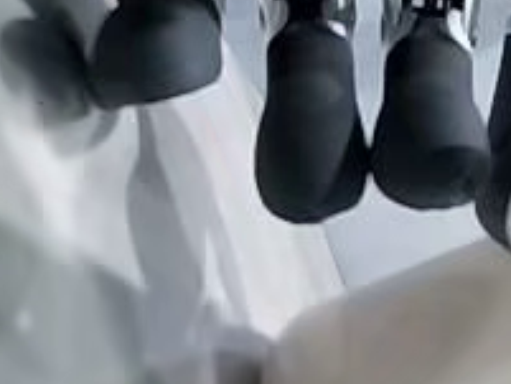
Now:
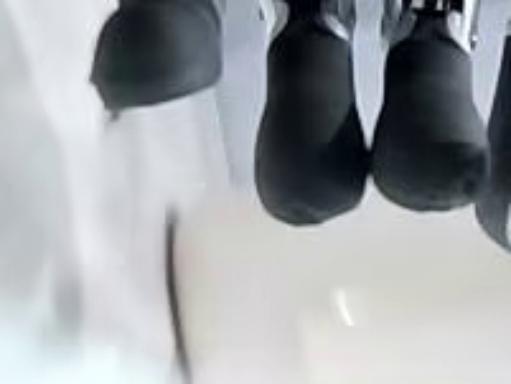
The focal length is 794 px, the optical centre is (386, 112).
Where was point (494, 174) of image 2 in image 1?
on the gripper
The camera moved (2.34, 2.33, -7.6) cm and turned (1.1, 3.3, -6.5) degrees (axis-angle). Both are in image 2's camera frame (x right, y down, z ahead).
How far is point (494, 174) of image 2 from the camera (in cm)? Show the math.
In image 1: it moves with the camera, so can't triangulate
Estimated depth ≈ 11.9 cm
